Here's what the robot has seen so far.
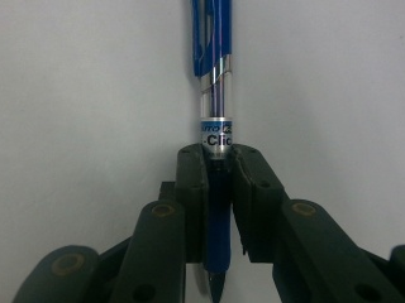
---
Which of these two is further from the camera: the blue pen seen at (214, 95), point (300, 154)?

point (300, 154)

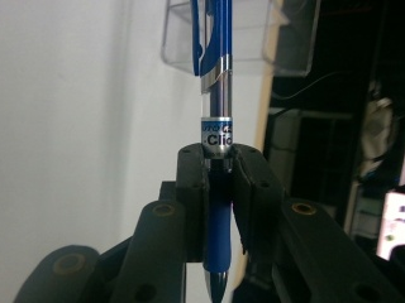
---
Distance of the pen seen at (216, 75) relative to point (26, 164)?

11.9 cm

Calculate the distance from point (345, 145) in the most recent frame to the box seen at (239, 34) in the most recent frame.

147.5 cm

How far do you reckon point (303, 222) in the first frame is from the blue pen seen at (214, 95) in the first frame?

4.4 cm

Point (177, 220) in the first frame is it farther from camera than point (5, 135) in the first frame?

no

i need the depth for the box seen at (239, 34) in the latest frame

18.1 cm

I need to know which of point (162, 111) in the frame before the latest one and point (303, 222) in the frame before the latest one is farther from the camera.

point (162, 111) in the frame before the latest one

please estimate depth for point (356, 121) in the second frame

145.7 cm

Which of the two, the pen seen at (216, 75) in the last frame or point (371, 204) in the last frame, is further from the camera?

point (371, 204) in the last frame

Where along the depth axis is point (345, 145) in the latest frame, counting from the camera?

146.4 cm

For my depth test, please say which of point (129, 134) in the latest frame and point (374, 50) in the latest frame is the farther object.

point (374, 50) in the latest frame

